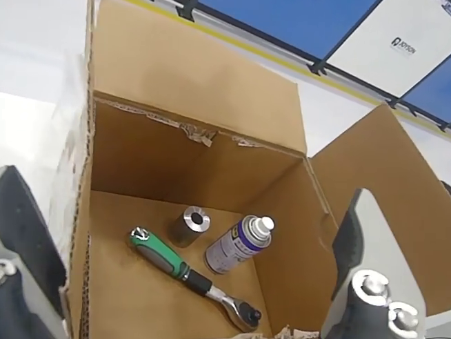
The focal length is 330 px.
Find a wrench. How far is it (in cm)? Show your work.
Position in the image: (186, 275)
Endpoints: (130, 233), (258, 326)
Size in the image = √((258 − 130)² + (326 − 233)²) = 158 px
True size ≈ 20.5 cm
Distance from the camera = focal length × true size / size in the image = 330 × 20.5 / 158 = 42.8 cm
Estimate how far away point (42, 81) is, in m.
1.457
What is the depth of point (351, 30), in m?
2.906
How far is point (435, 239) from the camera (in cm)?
33.4
